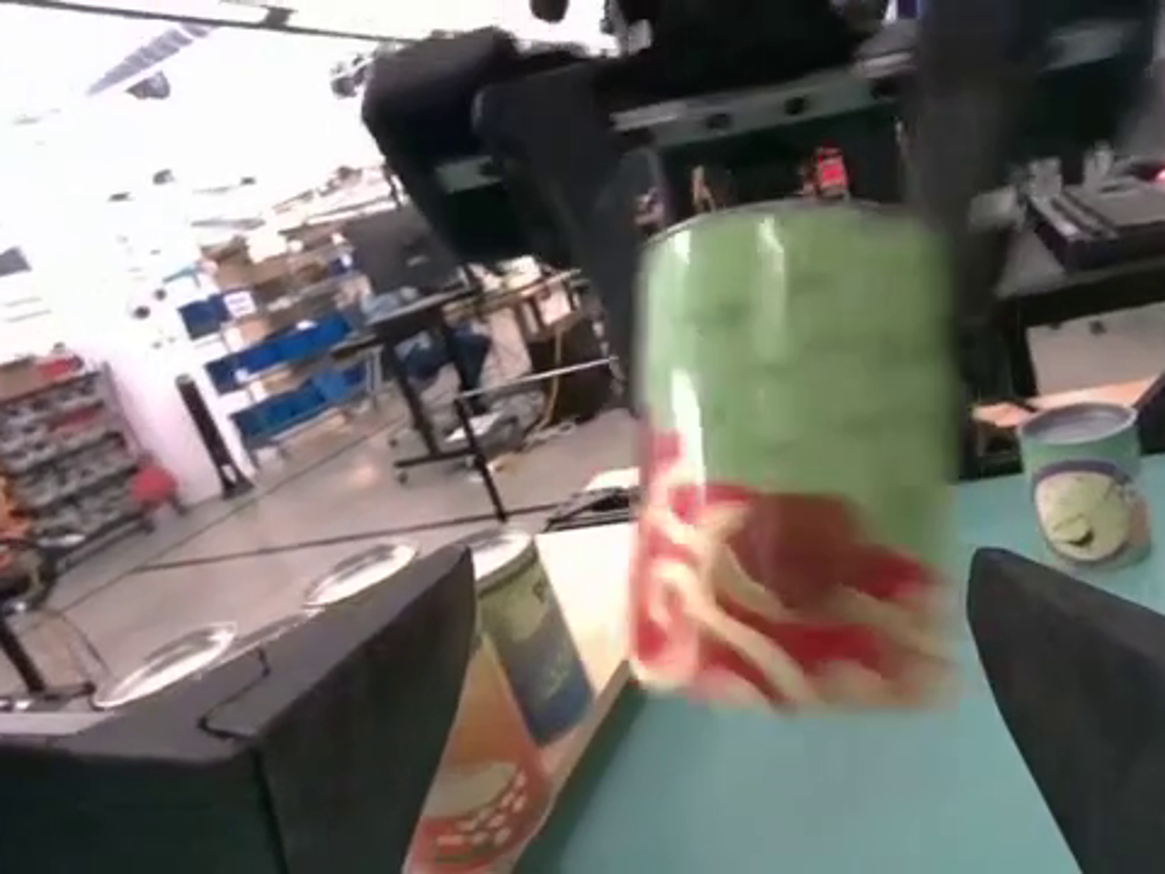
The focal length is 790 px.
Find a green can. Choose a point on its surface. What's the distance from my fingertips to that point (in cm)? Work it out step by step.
Where the fingertips would meet: at (728, 581), depth ≈ 11.0 cm
Green can: at (1076, 435), depth ≈ 44.7 cm
Forward = object depth - fingertip depth = 44.7 - 11.0 = 33.7 cm
Right of the fingertips ≈ 23.1 cm
Down from the fingertips ≈ -2.4 cm
Straight-line distance = √(forward² + right² + down²) = √(33.7² + 23.1² + (-2.4)²) = 40.9 cm
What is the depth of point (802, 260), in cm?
12.3
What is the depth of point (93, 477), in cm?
488.4
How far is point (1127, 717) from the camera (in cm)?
7.6
